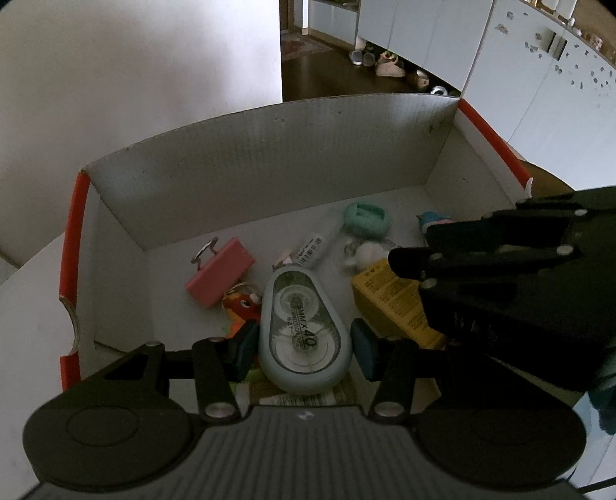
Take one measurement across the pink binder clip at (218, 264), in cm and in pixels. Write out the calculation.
Actual size ≈ 4.9 cm
Opposite edges: (191, 294), (240, 242)
Size in pixels = √((240 - 191)² + (294 - 242)²) = 71 px
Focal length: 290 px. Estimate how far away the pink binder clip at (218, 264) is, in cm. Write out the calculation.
Distance from the camera = focal length · actual size / size in pixels = 290 · 4.9 / 71 = 20.0 cm
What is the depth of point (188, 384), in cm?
16.8
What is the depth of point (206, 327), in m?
0.20
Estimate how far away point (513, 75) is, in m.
1.01
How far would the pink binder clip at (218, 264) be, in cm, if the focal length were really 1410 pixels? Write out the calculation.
Distance from the camera = focal length · actual size / size in pixels = 1410 · 4.9 / 71 = 97.3 cm
